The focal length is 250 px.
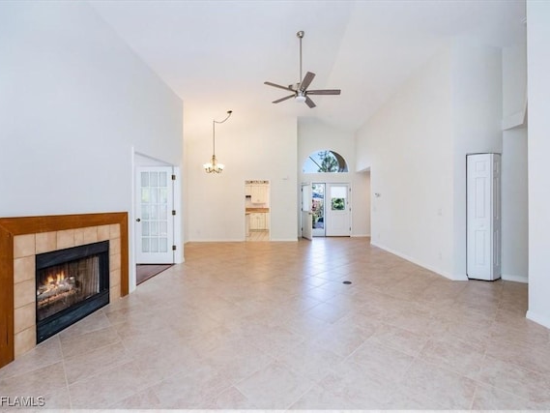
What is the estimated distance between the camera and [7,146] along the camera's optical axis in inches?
84.8

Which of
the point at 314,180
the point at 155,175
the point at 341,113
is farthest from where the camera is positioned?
the point at 314,180

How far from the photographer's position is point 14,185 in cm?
222

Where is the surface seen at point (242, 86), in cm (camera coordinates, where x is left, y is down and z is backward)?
(67, -250, -533)

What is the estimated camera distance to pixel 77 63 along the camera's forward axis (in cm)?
285

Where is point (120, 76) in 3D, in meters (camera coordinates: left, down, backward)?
(2.08, -1.75, -3.55)

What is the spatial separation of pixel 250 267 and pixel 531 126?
4646mm

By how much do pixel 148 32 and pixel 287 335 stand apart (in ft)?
13.4

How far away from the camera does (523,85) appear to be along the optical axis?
376cm

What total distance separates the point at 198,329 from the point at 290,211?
20.0ft

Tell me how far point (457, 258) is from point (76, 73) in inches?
226

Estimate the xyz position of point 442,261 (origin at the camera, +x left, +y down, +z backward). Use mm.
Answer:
(-2929, 963, -4290)

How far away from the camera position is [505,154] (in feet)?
13.1

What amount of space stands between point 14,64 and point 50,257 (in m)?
1.72

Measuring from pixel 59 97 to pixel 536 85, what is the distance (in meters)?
4.90

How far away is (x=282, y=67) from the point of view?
4.69 meters

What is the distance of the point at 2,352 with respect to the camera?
6.95ft

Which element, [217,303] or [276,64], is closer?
[217,303]

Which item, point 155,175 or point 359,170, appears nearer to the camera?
point 155,175

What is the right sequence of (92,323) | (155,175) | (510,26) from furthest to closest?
(155,175) → (510,26) → (92,323)

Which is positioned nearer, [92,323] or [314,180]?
[92,323]

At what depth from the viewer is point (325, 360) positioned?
204 centimetres

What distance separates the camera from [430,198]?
4.60 m
